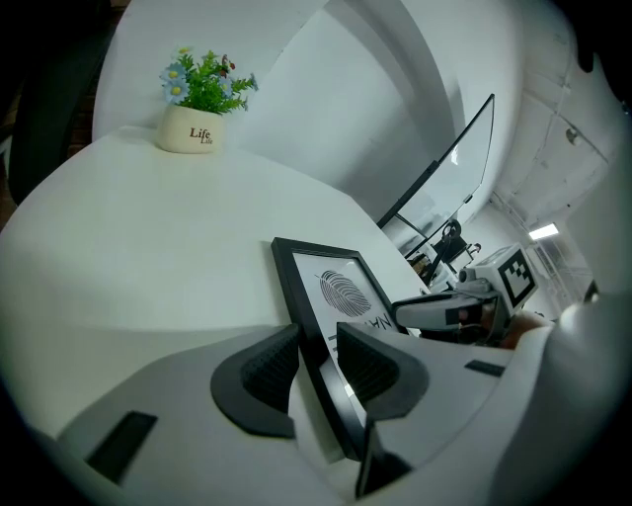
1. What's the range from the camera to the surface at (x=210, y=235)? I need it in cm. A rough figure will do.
12
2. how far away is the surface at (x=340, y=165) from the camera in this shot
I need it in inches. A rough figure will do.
28
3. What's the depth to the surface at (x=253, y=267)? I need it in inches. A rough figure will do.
5
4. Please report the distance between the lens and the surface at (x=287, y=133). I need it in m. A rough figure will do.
0.48
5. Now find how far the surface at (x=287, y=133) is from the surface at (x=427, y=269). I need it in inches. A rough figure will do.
52
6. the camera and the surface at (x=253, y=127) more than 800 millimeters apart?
No
